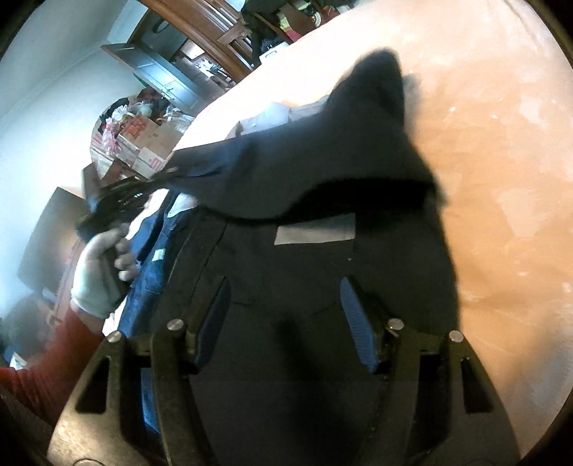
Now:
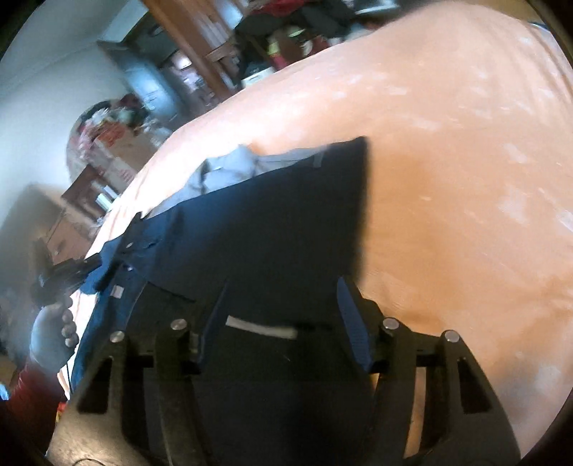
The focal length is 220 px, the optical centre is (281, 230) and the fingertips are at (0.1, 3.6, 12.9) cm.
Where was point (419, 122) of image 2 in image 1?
[435, 59]
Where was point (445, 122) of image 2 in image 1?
[456, 57]
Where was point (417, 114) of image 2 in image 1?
[431, 54]
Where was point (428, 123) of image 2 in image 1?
[442, 59]
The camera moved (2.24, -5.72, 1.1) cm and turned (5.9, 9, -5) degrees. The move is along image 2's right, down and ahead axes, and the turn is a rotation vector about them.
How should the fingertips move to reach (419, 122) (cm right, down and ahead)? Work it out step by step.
Same point in image 1: (435, 59)
Lens distortion: too large to triangulate
Depth by eye ≈ 20.3 cm
Right of the camera ≈ 16.8 cm
Down from the camera ≈ -13.1 cm
From the fingertips = (right, down, depth) - fingertips = (16.8, -13.1, 20.3) - (0.1, 3.6, 12.9) = (16.7, -16.7, 7.4) cm
Between the fingers? no
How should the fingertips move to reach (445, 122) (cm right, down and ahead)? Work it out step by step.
Same point in image 1: (456, 57)
Lens distortion: too large to triangulate
Depth by eye ≈ 18.0 cm
Right of the camera ≈ 19.3 cm
Down from the camera ≈ -12.7 cm
From the fingertips = (right, down, depth) - fingertips = (19.3, -12.7, 18.0) - (0.1, 3.6, 12.9) = (19.2, -16.3, 5.1) cm
Between the fingers? no
